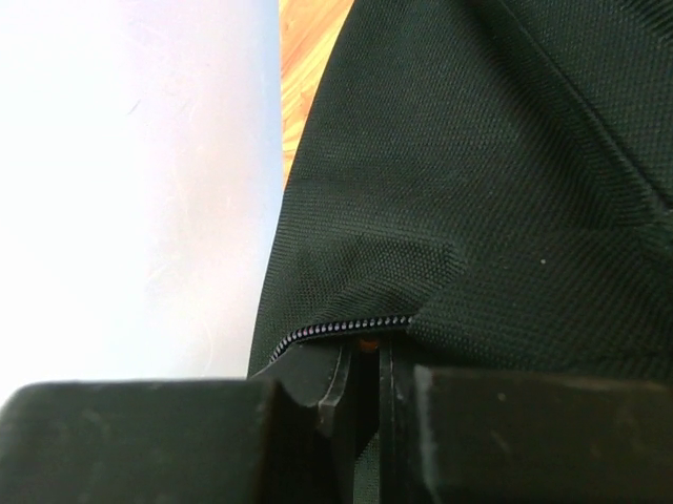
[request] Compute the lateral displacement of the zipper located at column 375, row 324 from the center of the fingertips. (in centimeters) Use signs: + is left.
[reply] -0.8
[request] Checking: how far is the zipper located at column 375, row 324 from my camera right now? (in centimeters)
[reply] 10.2
